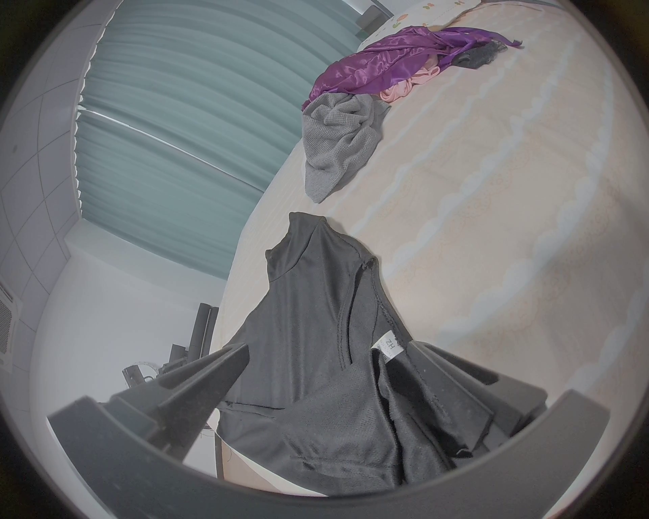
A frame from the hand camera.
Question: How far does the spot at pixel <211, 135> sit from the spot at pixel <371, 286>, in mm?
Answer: Close to 1733 millimeters.

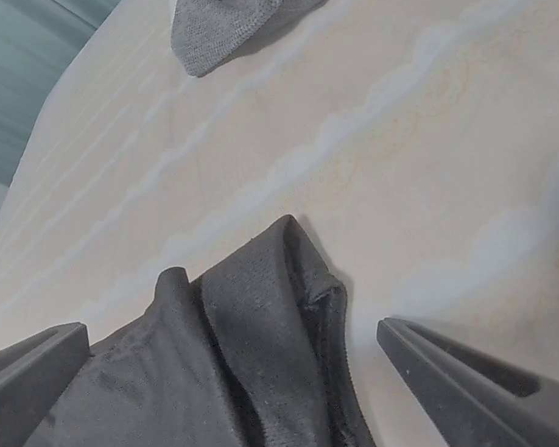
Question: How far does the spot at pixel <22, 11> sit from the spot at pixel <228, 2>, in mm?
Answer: Close to 1646 millimeters.

